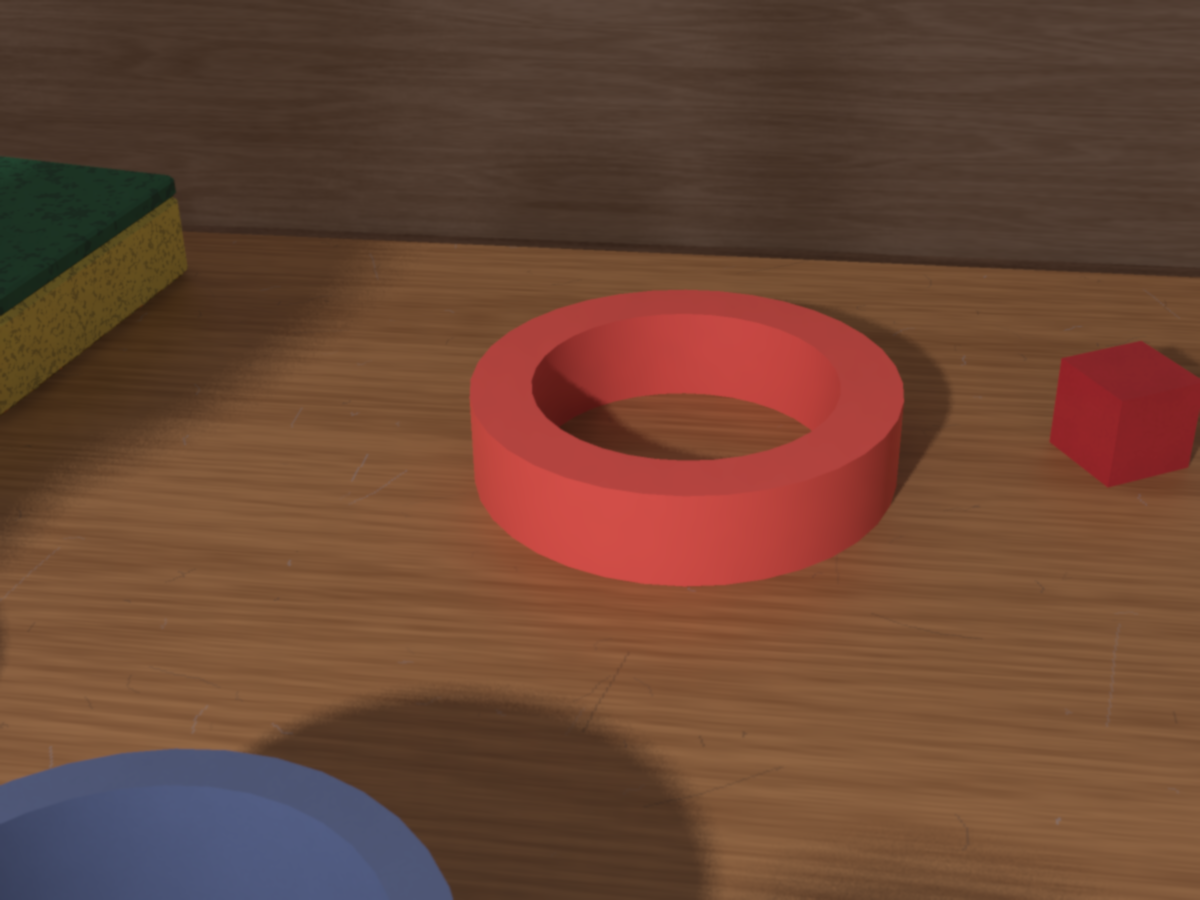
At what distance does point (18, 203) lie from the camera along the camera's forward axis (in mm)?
490

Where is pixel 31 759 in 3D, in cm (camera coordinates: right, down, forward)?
(-11.2, 6.1, 32.5)

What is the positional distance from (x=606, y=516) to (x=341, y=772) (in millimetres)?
85

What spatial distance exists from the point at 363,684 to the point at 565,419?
0.382ft

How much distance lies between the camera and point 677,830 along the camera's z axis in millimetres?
306

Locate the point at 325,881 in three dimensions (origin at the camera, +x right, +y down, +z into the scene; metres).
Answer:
(-0.041, 0.064, 0.244)

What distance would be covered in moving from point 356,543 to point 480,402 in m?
0.045

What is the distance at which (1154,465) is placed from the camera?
40.9 cm

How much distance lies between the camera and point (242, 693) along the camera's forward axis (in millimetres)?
342

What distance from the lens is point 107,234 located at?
47.7cm

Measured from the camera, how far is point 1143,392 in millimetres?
397

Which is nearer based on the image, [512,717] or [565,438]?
[512,717]

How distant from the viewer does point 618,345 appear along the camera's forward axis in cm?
44.0

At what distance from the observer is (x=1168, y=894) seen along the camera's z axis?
0.290m

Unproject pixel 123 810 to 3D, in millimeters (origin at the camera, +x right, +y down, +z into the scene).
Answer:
(-71, 54, 246)

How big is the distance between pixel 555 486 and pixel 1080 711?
0.401 ft

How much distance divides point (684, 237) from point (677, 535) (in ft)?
8.155

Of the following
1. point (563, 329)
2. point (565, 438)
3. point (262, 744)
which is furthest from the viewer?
point (563, 329)

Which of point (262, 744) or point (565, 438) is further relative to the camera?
point (565, 438)

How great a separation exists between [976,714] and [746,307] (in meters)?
0.147

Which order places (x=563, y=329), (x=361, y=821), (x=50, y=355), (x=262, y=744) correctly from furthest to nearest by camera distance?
1. (x=50, y=355)
2. (x=563, y=329)
3. (x=262, y=744)
4. (x=361, y=821)

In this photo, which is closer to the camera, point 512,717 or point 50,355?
point 512,717

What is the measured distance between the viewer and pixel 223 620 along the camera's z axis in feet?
1.195
